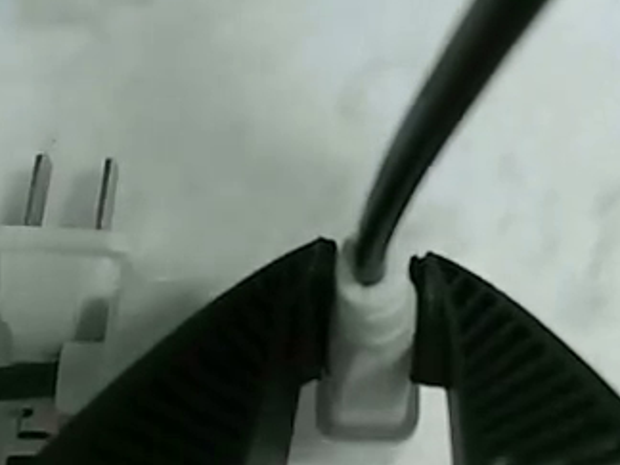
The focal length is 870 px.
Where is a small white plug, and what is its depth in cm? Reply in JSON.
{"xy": [366, 391], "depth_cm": 12.9}
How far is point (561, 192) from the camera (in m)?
0.180
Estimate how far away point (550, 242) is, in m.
0.175
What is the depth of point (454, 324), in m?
0.117
